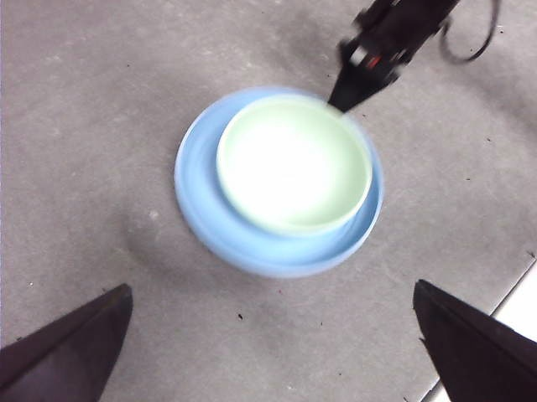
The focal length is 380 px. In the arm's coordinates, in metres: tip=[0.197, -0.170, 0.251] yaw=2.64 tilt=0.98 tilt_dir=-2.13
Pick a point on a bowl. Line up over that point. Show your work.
Bowl: pixel (294, 163)
Where the gripper would land: below the image
Gap right in the image ≈ 0.029 m
Gap up in the image ≈ 0.194 m
Image right, in the arm's axes = (cos(yaw), sin(yaw)) = (cos(2.64), sin(2.64)) = (-0.877, 0.481)
Image up, in the arm's axes = (-sin(yaw), cos(yaw)) = (-0.481, -0.877)
Move = gap right × image right + gap up × image up = 0.029 × (-0.877, 0.481) + 0.194 × (-0.481, -0.877) = (-0.119, -0.156) m
Target = tip + move = (0.197, -0.170) + (-0.119, -0.156) = (0.078, -0.326) m
Length of the move = √((-0.119)² + (-0.156)²) = 0.196 m
Lined up before the move (within 0.02 m)? 0.196 ≥ 0.02, so no
